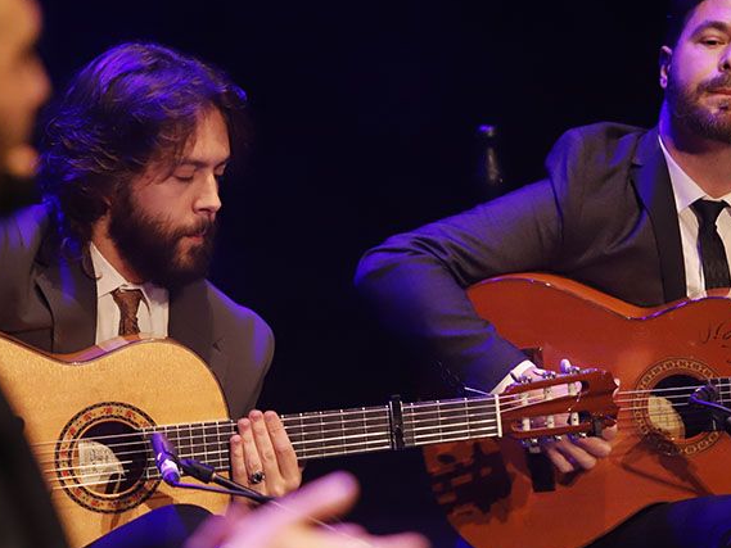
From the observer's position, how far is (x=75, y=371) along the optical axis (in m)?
6.28

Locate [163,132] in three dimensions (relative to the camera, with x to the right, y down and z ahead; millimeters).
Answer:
(-436, -305, 6823)

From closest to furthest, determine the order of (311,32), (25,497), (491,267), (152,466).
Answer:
(25,497) < (152,466) < (491,267) < (311,32)

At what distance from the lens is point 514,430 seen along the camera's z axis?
685 centimetres

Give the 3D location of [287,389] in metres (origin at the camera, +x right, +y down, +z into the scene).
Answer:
(-0.27, 0.41, 11.05)

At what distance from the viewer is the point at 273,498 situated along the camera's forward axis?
18.1 feet

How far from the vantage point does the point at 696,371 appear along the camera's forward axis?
719cm

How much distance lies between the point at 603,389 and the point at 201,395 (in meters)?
0.92

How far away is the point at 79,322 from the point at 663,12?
5.26 metres

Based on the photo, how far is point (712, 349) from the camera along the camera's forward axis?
722 centimetres

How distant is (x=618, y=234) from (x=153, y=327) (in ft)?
4.37

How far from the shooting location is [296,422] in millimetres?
6615

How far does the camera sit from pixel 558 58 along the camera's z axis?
37.5ft

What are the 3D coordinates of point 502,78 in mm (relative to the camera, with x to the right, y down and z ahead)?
(495, -703, 11363)

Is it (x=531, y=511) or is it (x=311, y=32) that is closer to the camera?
(x=531, y=511)

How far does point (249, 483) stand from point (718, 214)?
185 cm

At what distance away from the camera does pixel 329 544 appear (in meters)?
3.14

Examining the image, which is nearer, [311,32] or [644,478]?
[644,478]

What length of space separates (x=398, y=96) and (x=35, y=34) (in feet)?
26.6

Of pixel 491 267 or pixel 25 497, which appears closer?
pixel 25 497

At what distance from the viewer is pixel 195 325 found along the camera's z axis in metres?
6.94

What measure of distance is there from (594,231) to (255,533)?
4509 mm

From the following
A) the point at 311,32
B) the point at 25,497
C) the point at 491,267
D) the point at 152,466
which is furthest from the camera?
the point at 311,32
